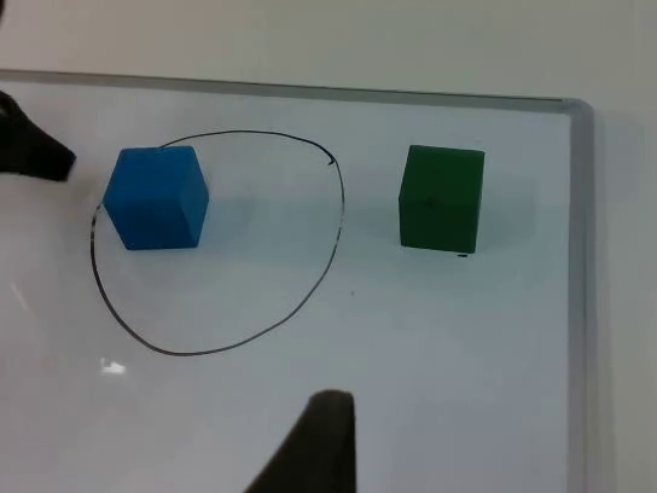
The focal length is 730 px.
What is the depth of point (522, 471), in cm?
38.5
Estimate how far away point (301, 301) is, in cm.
46.9
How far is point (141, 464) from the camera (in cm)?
40.3
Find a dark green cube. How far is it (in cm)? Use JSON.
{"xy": [441, 186], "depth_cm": 45.6}
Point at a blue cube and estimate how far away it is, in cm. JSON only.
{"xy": [157, 197], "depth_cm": 46.5}
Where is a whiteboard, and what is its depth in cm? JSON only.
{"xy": [454, 349], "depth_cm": 43.6}
